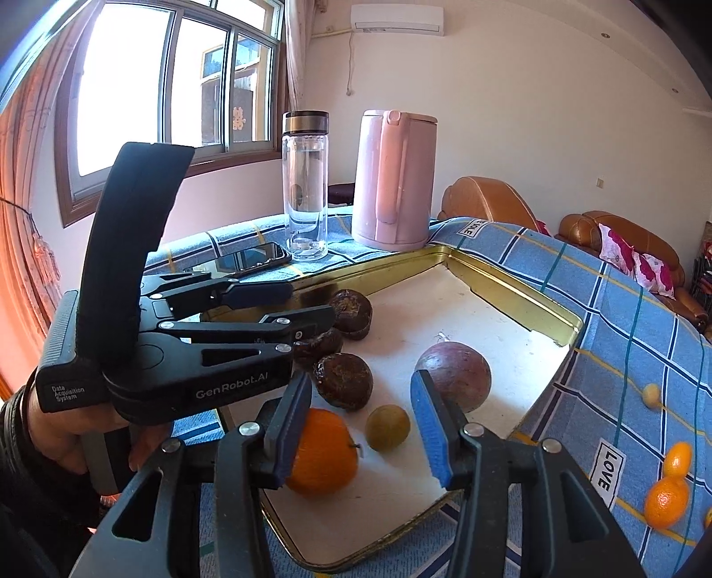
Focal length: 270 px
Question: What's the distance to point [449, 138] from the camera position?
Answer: 195.1 centimetres.

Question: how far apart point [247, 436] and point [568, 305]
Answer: 37.1 centimetres.

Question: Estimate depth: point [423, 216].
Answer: 42.7 centimetres.

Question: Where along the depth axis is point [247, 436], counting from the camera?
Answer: 6.9 centimetres.

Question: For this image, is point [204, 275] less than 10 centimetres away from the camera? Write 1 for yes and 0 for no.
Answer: 0

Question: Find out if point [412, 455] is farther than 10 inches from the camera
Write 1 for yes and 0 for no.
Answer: 0

